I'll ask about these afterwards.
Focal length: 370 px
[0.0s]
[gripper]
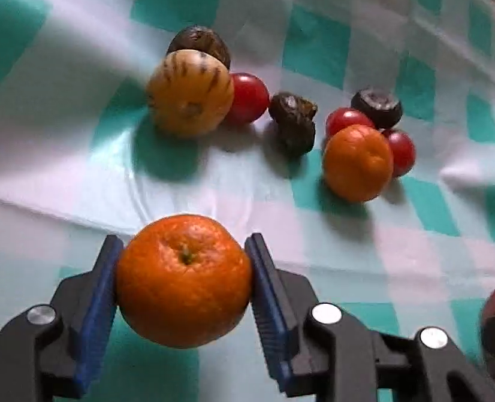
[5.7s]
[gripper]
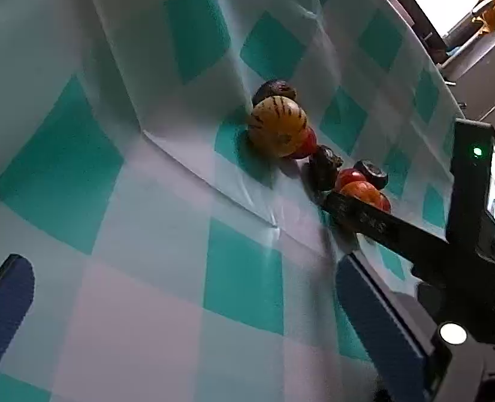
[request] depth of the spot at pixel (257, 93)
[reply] 31.0 cm.
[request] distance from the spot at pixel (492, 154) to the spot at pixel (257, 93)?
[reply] 19.9 cm.
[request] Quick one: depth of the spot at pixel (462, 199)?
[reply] 20.0 cm.
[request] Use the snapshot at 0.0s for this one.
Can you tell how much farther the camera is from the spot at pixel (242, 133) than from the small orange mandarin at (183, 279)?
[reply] 13.0 cm.
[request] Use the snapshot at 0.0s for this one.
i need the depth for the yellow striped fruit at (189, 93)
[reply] 17.3 cm.
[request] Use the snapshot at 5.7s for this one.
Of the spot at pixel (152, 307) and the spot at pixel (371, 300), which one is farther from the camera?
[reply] The spot at pixel (152, 307).
